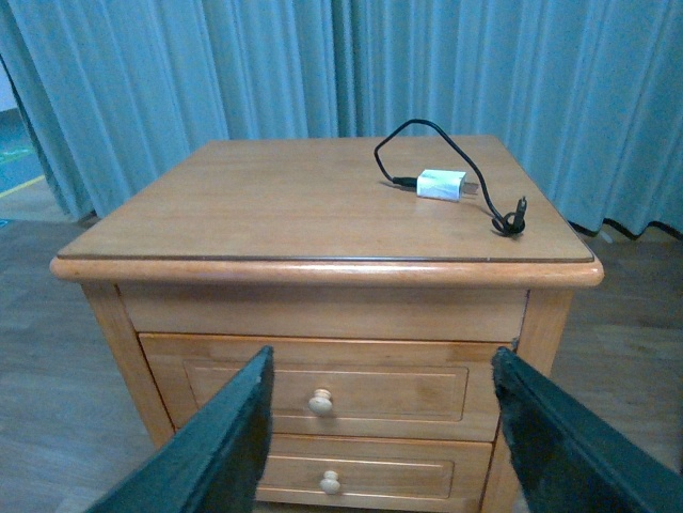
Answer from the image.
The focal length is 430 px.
- Distance of point (276, 114) from the lens (cm)? Answer in a sentence.
- The camera is 127.5 centimeters from point (276, 114).
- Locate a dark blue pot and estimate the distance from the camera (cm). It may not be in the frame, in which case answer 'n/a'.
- n/a
- Could you estimate how far point (40, 100) is from the camera (cm)? Answer in a sentence.
- It's roughly 139.6 centimeters from the lens.
- How far from the camera would you say the top drawer located at (326, 392) is (cm)? Tell me briefly. It may not be in the frame, in which case answer 'n/a'.
- 43.5 centimeters, roughly.
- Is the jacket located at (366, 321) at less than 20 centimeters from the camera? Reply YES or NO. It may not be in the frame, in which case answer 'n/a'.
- n/a
- Depth of the white adapter from the viewer (cm)? Tell me briefly. It may not be in the frame, in which case answer 'n/a'.
- Looks like 44.8 centimeters.
- Where in the image can you see a cabinet? It may not be in the frame, in which case answer 'n/a'.
- (321, 204)
